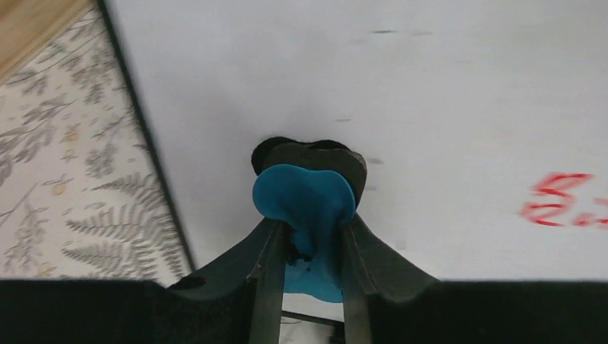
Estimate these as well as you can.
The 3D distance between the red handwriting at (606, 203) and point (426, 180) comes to 12 cm.
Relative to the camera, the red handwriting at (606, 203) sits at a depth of 24 cm.
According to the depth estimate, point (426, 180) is 25 cm from the camera.
